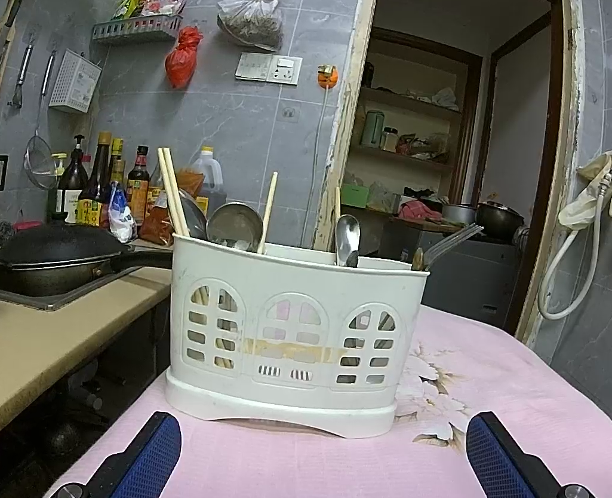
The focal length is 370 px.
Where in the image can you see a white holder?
[293,342]

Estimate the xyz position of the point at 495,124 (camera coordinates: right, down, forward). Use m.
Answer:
(1.072, -0.765, 1.842)

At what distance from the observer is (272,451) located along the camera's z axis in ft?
0.70

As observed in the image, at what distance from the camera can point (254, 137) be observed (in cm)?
96.0

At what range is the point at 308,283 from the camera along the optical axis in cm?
22.7

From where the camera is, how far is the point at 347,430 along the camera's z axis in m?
0.24

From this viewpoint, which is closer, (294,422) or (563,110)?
(294,422)

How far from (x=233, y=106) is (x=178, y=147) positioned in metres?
0.19

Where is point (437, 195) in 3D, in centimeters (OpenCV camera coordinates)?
(84.9, -37.4, 228.6)

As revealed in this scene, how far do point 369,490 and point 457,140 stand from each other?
7.591ft

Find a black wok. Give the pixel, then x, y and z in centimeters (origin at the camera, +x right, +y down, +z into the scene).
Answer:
(60,257), at (-38.2, -0.3, 48.0)

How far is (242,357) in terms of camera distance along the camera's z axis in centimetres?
23.5

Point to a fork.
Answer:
(448, 245)

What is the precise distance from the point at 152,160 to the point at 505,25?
1977 mm

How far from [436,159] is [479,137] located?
0.32 metres

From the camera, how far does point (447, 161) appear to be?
220.1 cm

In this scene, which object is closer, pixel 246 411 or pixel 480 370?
pixel 246 411

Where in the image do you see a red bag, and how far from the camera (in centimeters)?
(183, 57), 86.5 centimeters

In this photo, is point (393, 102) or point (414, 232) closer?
point (414, 232)

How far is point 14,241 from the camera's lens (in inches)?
19.17

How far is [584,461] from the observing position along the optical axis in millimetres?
216
